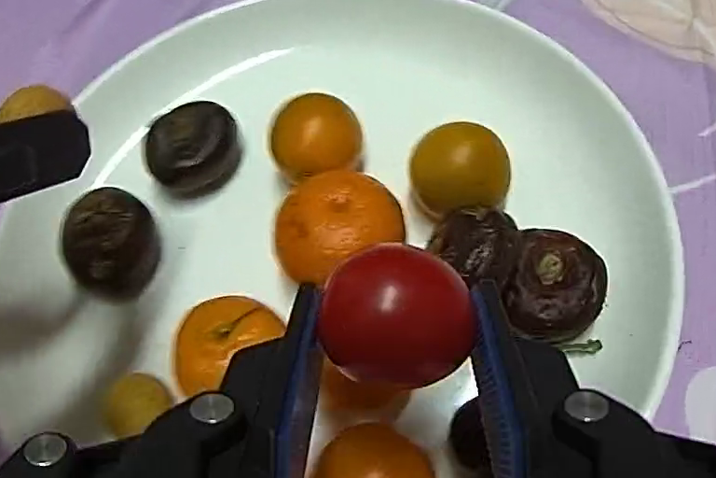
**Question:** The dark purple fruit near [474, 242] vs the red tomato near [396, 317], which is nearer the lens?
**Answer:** Closer: the red tomato

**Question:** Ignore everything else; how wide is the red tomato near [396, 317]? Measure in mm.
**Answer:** The red tomato near [396, 317]: about 30mm.

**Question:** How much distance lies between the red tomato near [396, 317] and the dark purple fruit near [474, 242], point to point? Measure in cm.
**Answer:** Estimated: 7.0cm.

